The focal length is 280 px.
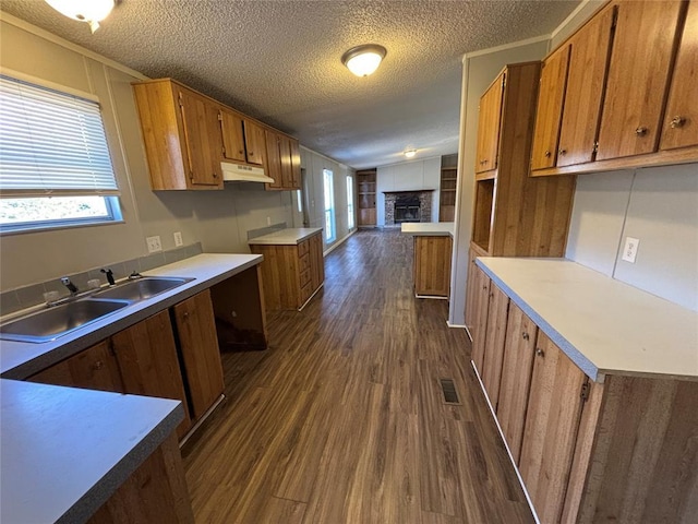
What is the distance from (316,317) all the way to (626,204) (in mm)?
2831

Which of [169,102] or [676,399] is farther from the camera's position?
[169,102]

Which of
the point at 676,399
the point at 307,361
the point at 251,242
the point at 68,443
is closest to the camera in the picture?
the point at 68,443

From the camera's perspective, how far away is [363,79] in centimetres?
251

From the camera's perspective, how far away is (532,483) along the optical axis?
1.23 m

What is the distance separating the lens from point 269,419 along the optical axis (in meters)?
1.86

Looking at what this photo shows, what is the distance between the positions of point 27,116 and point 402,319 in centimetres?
325

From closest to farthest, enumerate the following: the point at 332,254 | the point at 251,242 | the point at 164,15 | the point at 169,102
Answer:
the point at 164,15
the point at 169,102
the point at 251,242
the point at 332,254

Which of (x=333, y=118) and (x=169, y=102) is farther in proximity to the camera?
(x=333, y=118)

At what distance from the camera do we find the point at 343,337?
9.45ft

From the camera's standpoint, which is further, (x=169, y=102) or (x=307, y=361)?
(x=307, y=361)

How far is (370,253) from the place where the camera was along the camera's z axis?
262 inches

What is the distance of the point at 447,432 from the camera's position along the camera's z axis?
1.71 m

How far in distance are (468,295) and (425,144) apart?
17.1 feet

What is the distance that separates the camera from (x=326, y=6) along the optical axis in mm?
1493

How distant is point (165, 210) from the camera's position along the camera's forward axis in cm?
223

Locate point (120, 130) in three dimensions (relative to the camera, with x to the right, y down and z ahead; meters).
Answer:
(-1.56, -0.90, 1.89)

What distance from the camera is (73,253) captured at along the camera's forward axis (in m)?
1.63

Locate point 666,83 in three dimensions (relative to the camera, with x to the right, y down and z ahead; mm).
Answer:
(1058, -594, 923)

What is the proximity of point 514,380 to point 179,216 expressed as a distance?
2674 mm

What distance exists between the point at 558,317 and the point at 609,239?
825 mm

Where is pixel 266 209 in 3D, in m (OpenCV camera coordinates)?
(-1.17, -0.75, 3.95)

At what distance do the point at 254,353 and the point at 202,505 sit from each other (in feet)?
4.44
